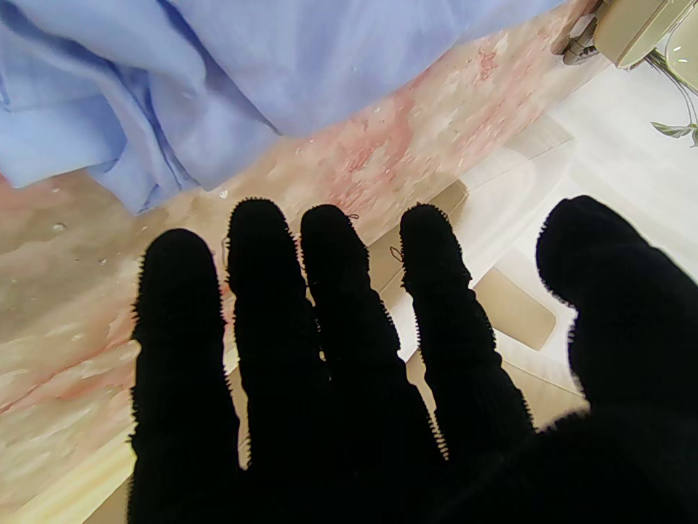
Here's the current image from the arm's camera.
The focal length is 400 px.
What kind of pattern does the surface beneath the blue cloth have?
It has a blotchy, marble-like pattern in beige and pinkish red.
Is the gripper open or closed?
The black hand-like gripper is open, with its fingers spread apart.
Which is further into the scene, the spot at column 212, row 129 or the spot at column 392, row 189?
the spot at column 392, row 189
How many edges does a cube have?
Twelve edges
am i right that the spot at column 615, row 22 is further from camera than the spot at column 65, row 76
yes
Give me the range from the camera to the crumpled light-blue shirt at column 207, row 73. [mm] Roughly is fine. Spell it out.
one hundred six millimetres
Which is closer: the spot at column 522, row 85, the spot at column 145, row 28?
the spot at column 145, row 28
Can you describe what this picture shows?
A dark, glove-like hand with spread fingers reaches over a marbled surface, with crumpled light-blue fabric at the top left and pale beige and white shapes on the right.
